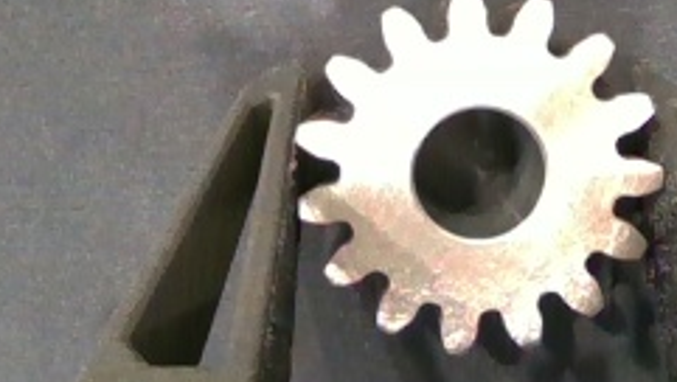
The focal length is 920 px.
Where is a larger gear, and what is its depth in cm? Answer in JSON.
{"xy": [484, 169], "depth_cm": 12.8}
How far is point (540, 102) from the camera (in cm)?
10.2
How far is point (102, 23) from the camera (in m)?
0.128
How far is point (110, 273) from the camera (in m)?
0.131
